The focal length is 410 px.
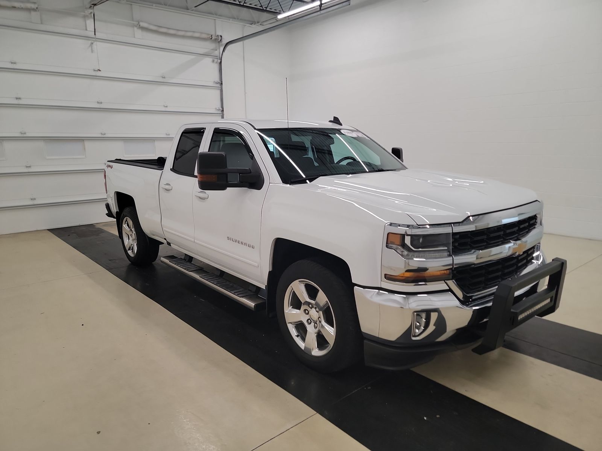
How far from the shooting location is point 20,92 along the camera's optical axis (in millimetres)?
7668

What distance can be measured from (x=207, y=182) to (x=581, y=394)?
114 inches

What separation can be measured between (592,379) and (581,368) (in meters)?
0.13

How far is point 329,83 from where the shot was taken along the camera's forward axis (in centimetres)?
1084

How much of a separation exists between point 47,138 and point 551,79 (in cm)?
935

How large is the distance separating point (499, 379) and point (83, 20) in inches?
373

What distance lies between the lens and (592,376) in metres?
2.86

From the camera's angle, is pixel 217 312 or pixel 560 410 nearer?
pixel 560 410

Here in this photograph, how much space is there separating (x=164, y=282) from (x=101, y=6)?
6835mm

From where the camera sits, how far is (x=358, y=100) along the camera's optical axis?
10070 mm

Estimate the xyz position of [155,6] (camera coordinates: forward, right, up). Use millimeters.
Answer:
(9281, -3299, 4964)

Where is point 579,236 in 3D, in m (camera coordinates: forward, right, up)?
(6.95, 4.74, -0.19)

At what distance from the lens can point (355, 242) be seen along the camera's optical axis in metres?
2.36

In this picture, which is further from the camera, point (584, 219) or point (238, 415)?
point (584, 219)

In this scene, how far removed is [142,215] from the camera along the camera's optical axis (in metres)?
4.76

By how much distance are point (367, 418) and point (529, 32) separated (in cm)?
733

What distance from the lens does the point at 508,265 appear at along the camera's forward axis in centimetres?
265

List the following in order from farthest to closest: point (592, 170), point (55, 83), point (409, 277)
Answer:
1. point (55, 83)
2. point (592, 170)
3. point (409, 277)

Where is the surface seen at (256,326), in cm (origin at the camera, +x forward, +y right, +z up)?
(367, -40, -91)

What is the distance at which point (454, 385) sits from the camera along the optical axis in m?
2.74

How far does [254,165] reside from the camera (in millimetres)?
3219

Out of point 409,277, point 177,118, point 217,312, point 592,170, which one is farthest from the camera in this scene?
point 177,118

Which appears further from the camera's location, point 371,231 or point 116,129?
point 116,129
